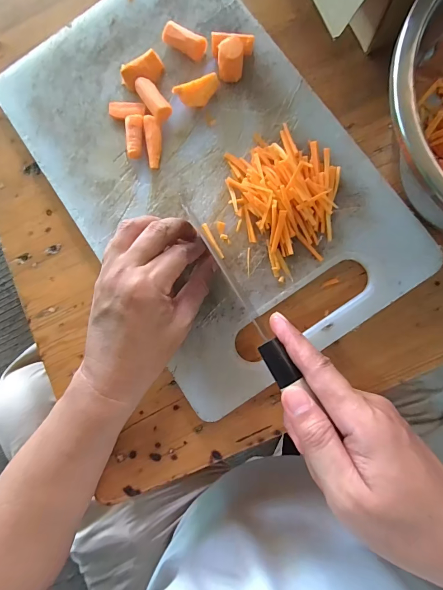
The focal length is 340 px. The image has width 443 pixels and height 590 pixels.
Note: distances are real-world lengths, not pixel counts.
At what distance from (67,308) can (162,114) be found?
203 mm

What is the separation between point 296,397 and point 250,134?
0.774ft

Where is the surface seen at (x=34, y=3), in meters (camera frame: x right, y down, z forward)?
(-0.202, -0.315, 0.364)

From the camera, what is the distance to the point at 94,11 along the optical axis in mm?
339

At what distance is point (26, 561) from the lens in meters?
0.277

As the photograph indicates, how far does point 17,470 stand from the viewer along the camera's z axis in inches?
10.75

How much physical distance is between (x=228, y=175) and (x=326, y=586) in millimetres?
330

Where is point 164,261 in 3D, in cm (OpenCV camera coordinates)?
(-4.2, -2.5, 24.9)

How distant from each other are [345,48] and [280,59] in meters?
0.066

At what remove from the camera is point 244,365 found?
0.954 ft

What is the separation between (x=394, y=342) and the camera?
0.956ft

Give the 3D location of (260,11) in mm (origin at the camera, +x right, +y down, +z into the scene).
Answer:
(39, -283, 335)

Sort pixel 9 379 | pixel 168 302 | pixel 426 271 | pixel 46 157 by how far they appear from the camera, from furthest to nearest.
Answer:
pixel 9 379 → pixel 46 157 → pixel 426 271 → pixel 168 302

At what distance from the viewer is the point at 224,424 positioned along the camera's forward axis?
299mm

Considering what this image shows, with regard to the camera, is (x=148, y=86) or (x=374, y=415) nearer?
(x=374, y=415)

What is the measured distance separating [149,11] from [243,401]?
1.270 feet

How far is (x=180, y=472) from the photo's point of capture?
0.300 metres

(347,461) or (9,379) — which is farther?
(9,379)

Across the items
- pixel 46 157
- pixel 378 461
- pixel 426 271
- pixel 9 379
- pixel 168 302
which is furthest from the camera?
pixel 9 379

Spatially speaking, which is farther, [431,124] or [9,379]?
[9,379]

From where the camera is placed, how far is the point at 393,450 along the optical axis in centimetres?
18.0

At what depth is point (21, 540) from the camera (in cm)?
26.6

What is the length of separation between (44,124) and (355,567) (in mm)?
462
